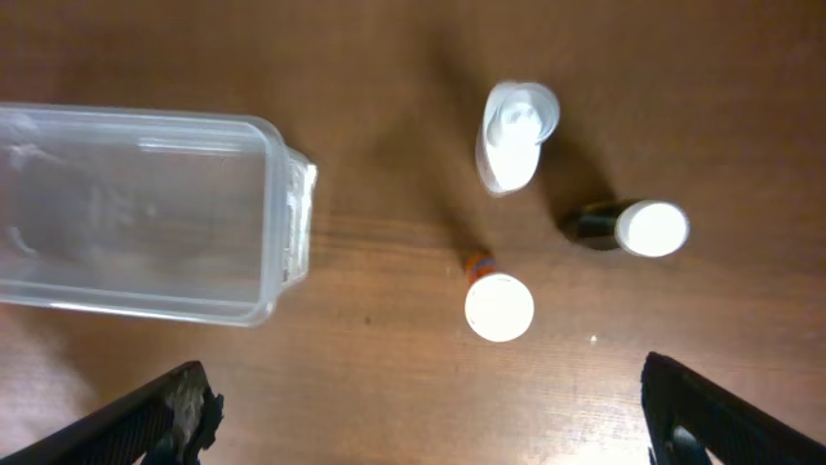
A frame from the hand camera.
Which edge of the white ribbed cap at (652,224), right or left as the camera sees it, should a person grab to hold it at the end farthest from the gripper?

right

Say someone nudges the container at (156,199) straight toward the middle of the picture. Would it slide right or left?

right

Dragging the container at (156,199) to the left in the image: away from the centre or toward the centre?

away from the centre

